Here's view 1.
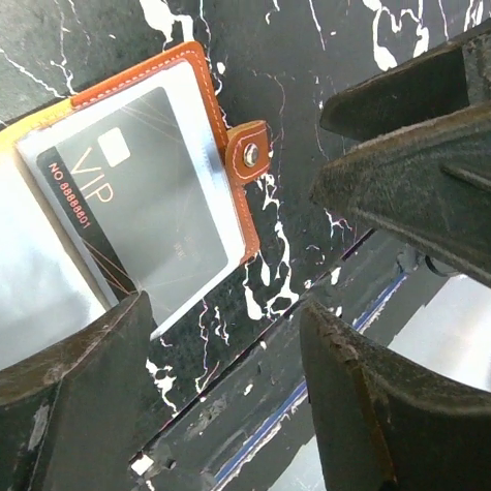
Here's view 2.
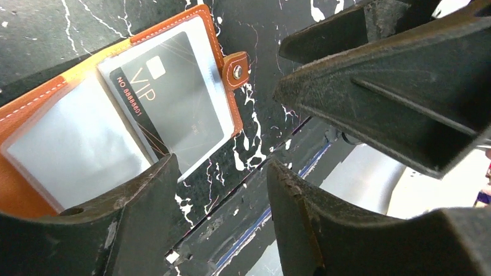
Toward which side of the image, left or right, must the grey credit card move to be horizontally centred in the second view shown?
right

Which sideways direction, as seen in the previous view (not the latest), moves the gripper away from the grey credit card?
right

